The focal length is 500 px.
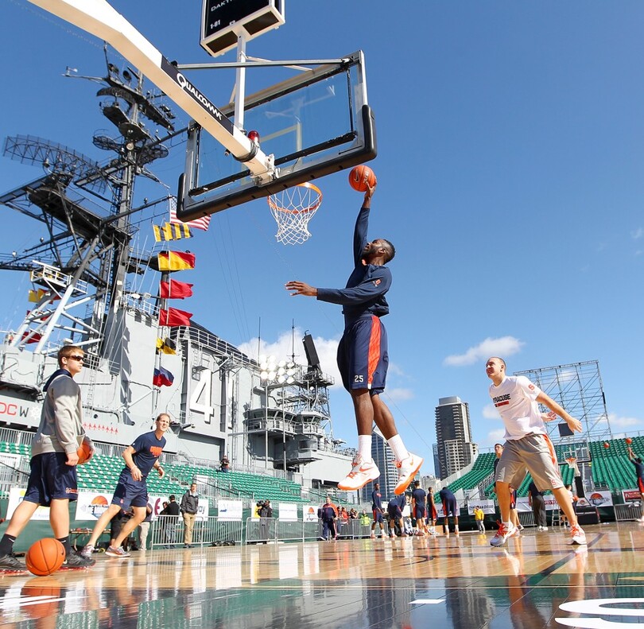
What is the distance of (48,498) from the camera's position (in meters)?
4.71

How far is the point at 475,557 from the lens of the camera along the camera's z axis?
14.7 feet

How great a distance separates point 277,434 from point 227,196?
34.1m

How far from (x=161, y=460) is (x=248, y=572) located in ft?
79.9

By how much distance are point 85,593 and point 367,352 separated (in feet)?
9.31

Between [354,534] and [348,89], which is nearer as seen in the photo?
[348,89]

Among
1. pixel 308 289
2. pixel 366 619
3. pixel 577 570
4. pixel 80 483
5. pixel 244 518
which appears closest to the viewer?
pixel 366 619

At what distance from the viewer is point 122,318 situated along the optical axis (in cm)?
2855

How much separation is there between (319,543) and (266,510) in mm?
8153

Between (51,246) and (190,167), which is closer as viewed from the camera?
(190,167)

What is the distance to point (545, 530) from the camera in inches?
476

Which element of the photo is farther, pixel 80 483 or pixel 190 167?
pixel 80 483

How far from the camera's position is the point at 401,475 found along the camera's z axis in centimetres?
497

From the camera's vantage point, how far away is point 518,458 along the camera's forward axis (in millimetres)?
5469

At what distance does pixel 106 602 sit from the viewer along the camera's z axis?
2.54 meters

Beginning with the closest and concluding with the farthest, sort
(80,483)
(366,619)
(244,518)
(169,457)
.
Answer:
(366,619), (80,483), (244,518), (169,457)

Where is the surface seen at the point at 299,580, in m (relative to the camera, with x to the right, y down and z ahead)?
(-0.15, 1.74, 3.25)

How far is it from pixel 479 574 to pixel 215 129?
16.5 feet

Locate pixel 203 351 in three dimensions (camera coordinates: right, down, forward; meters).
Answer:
(-8.39, 2.58, 35.12)

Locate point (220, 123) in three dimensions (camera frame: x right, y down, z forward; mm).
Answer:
(-1145, -2155, 5621)

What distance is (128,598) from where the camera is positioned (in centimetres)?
267

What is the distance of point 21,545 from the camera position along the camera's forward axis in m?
12.1

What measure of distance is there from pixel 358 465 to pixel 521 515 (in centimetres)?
2122
